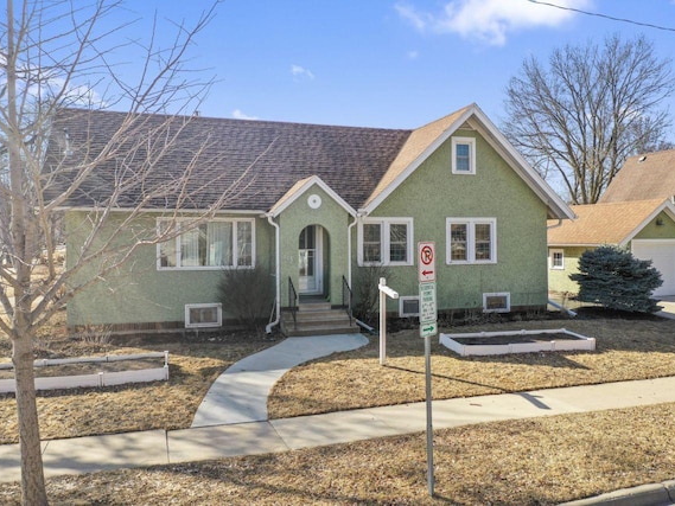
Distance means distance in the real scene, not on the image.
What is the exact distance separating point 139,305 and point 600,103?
35.5 metres

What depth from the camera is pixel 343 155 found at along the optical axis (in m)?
17.0

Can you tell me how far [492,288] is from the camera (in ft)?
51.7

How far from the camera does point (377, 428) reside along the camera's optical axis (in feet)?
22.0

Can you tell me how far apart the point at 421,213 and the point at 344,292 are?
11.2ft

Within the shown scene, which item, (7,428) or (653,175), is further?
(653,175)

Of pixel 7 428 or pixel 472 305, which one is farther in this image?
pixel 472 305

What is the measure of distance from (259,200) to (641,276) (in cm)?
1188

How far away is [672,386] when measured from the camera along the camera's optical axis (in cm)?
869

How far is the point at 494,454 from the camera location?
5.78m

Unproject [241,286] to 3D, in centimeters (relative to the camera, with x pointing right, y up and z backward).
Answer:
(-239, -83, -1302)

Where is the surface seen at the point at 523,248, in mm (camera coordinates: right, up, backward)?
(5780, 147, -16021)

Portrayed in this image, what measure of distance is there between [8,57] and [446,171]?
1256 cm

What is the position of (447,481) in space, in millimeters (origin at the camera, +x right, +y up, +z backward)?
(1093, -2266, -5131)

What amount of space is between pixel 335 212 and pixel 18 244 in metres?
9.66

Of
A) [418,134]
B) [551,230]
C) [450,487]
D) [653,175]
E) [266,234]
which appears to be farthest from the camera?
[653,175]

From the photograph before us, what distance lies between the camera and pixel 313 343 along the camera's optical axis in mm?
11931

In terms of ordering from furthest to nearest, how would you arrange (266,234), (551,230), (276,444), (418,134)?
1. (551,230)
2. (418,134)
3. (266,234)
4. (276,444)

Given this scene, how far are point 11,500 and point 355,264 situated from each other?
10.7 m

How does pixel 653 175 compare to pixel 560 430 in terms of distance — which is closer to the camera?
pixel 560 430

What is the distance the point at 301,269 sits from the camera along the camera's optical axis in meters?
15.5

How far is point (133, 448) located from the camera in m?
6.13

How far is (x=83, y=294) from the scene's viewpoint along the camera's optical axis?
43.0ft
